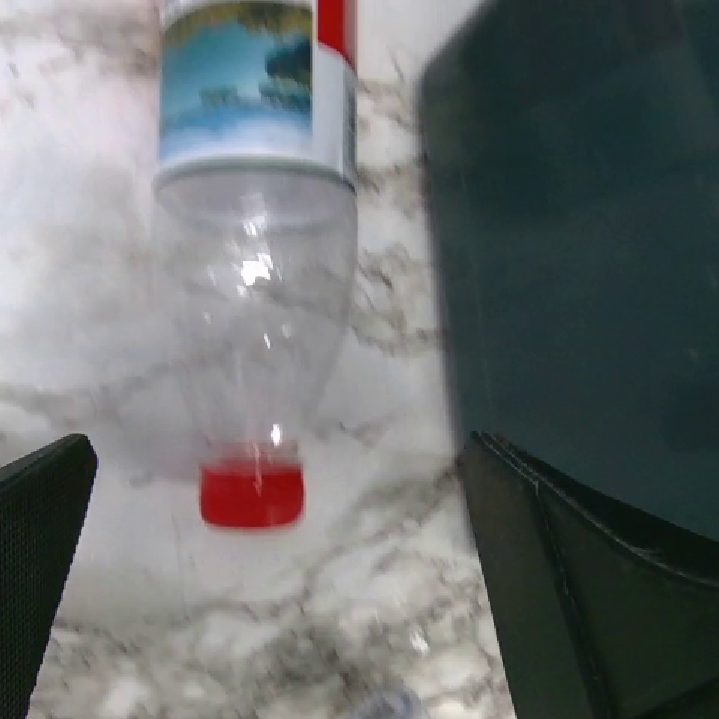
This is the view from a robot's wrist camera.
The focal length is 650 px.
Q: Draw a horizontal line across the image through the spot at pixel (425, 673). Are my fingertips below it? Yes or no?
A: No.
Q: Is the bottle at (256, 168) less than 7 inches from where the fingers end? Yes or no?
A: Yes.
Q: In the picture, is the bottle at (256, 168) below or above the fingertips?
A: Above.
